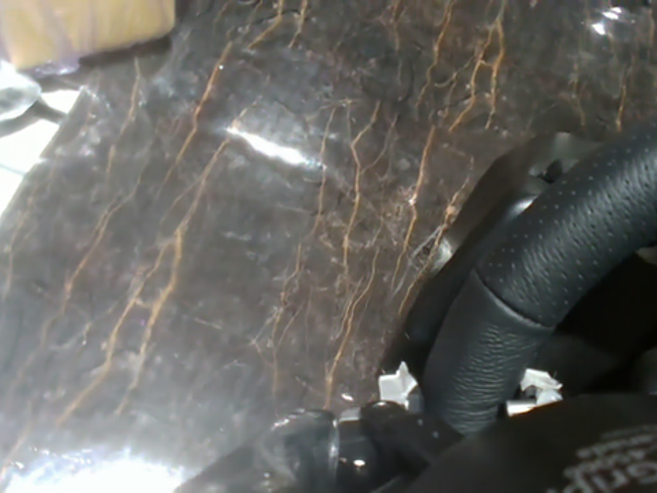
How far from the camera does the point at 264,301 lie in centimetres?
34.9

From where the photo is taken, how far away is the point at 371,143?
406 millimetres

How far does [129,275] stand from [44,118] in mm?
111

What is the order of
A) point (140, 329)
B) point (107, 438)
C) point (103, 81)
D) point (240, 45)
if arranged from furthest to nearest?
point (240, 45), point (103, 81), point (140, 329), point (107, 438)

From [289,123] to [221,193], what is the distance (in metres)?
0.068

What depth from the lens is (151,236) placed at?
352mm

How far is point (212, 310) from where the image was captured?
0.341m

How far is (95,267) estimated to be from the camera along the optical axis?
1.113 ft

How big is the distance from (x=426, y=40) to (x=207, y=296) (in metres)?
0.249

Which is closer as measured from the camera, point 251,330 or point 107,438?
point 107,438

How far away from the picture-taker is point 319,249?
0.368 metres

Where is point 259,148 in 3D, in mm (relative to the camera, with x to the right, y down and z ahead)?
(-43, -61, 388)

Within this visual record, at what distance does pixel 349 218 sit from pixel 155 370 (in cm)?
14.3

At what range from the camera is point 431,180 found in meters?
0.404

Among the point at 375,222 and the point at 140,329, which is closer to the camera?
the point at 140,329

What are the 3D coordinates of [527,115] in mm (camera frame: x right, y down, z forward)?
(143, -94, 442)

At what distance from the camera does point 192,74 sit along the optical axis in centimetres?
40.1

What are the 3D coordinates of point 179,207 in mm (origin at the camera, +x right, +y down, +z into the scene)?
(-86, -23, 362)

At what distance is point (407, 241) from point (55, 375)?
20.7 cm

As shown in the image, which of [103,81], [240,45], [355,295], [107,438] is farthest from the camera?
[240,45]

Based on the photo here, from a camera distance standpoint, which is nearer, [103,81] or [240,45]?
[103,81]

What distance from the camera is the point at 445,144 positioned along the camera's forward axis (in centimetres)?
41.7
